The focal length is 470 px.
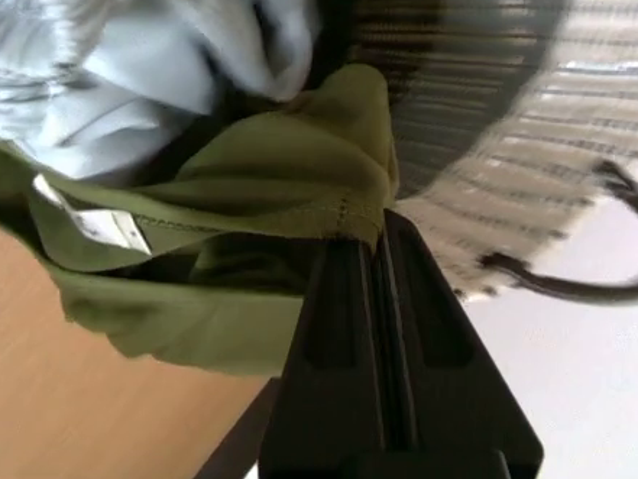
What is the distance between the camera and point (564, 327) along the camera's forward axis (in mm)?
625

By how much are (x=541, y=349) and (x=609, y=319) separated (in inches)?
3.74

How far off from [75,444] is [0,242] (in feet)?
1.089

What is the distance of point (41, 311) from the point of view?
60.9 cm

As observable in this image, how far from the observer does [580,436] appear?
0.545 metres

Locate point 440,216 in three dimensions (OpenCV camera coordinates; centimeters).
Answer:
(10.7, -2.0, 40.5)

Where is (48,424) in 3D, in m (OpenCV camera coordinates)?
(-0.379, 0.260, 0.664)

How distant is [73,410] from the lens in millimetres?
675

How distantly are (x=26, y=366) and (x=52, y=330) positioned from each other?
6.4 centimetres

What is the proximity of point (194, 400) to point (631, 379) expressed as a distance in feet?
2.061

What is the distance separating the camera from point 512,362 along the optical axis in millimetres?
634

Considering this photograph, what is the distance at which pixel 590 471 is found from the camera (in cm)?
52.0

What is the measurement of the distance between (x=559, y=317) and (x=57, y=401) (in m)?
0.713

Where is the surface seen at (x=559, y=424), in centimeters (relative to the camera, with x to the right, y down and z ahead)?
(30.0, 23.1, 56.5)

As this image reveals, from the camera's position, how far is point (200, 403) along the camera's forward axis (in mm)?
778

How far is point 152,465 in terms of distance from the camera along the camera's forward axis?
30.59 inches

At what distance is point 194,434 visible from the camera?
784 millimetres
